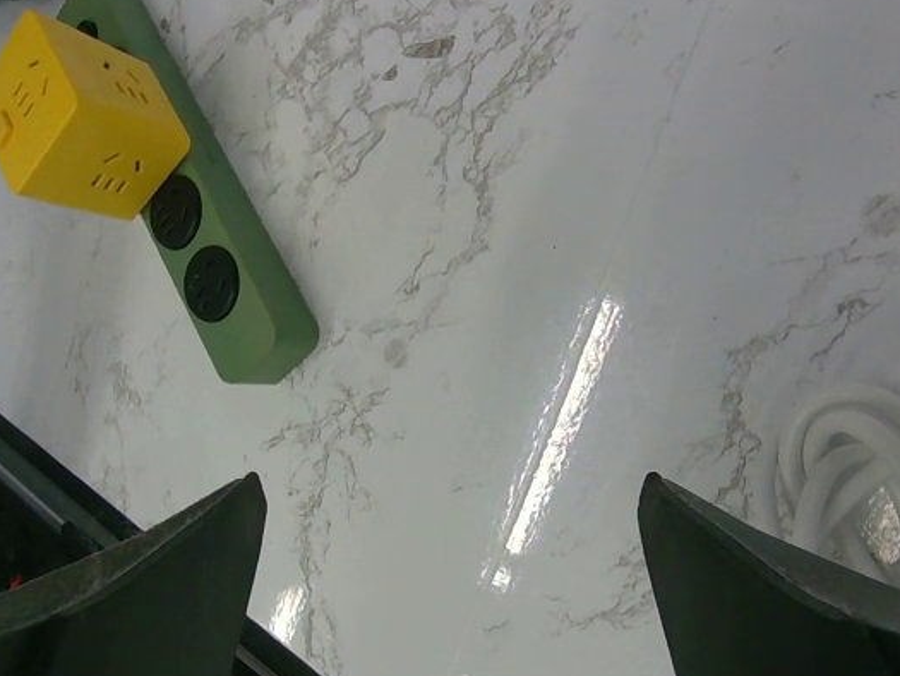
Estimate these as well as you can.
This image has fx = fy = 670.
Is the green power strip closer to the image's left edge than to its right edge? -> yes
If this photo were cropped to just its left half, would most of the yellow plug survive the crop? -> yes
If the photo were rotated 180 degrees, would the yellow plug be to the right or left of the green power strip? -> right
